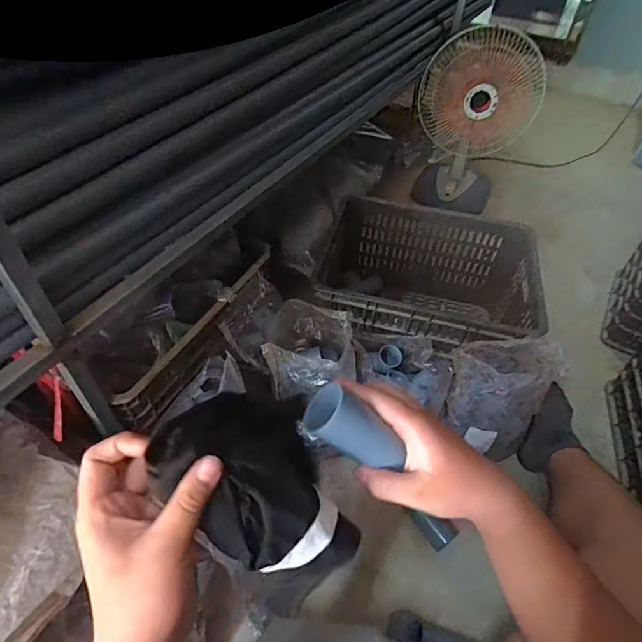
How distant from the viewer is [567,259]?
137.5 centimetres

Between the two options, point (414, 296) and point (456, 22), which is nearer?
point (414, 296)

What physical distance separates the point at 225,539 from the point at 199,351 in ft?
1.83

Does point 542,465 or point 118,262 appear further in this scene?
point 542,465

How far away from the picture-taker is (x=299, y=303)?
0.89 m

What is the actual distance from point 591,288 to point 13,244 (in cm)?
139.8

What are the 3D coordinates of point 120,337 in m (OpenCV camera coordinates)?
(-0.336, 0.028, 0.731)

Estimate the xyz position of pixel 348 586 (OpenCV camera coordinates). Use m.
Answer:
(0.047, 0.460, 0.754)

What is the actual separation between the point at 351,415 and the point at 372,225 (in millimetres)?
806

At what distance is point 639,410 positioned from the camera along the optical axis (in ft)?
2.94

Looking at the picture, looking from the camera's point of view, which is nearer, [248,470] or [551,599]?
[248,470]

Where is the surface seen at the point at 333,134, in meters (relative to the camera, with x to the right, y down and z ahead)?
(0.029, -0.431, 1.004)

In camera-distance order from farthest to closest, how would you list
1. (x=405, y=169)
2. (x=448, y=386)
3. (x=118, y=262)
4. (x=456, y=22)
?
(x=405, y=169)
(x=456, y=22)
(x=448, y=386)
(x=118, y=262)

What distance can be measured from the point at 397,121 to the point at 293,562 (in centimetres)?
172.4

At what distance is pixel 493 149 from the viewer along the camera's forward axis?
156.0 centimetres

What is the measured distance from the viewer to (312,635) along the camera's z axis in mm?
572

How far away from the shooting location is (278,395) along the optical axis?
0.81 m

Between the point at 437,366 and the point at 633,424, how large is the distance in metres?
0.46

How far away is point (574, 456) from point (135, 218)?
786 mm

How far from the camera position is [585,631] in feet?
1.08

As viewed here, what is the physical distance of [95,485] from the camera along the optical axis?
0.959 ft

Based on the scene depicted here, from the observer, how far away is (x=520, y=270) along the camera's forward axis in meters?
1.01

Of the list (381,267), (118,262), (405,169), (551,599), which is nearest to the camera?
(551,599)
